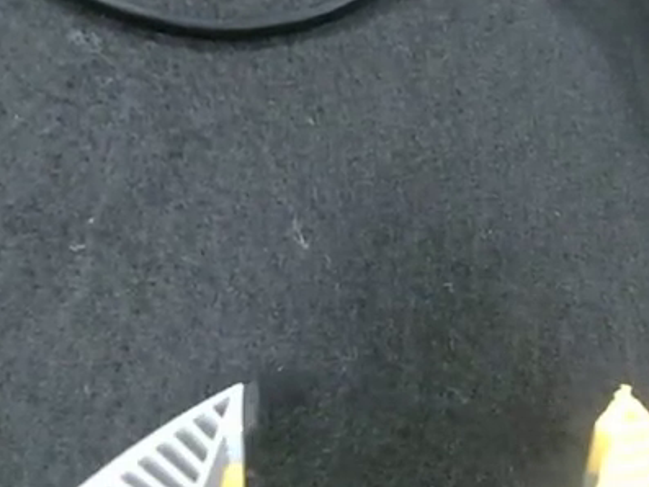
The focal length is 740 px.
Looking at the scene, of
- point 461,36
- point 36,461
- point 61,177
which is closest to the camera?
point 36,461

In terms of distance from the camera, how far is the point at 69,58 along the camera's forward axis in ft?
0.554

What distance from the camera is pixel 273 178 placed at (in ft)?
0.589

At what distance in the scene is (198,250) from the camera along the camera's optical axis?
0.543 ft

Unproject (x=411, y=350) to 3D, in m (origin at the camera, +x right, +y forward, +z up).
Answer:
(0.021, 0.179, -0.026)

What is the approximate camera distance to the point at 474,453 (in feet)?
0.578

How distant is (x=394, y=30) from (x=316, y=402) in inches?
4.21

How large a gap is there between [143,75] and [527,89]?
0.368 ft

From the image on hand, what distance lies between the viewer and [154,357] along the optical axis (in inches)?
6.04

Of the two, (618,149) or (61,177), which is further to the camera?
(618,149)

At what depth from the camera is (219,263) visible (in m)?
0.166

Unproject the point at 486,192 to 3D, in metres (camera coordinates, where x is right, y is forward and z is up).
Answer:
(0.044, 0.204, 0.014)

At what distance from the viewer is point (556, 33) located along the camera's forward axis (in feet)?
0.772

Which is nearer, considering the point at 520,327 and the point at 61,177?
the point at 61,177

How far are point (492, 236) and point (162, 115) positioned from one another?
9.1 centimetres

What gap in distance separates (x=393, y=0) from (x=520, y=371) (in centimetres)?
10.8

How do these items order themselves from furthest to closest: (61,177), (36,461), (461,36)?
(461,36) > (61,177) > (36,461)

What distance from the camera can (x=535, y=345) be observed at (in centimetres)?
19.4

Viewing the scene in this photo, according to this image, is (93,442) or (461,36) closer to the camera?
(93,442)

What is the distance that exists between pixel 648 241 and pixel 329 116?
0.103 meters

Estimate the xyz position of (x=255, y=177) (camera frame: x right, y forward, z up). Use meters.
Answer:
(-0.016, 0.178, 0.016)

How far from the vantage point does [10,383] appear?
0.461 ft

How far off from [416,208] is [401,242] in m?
0.011
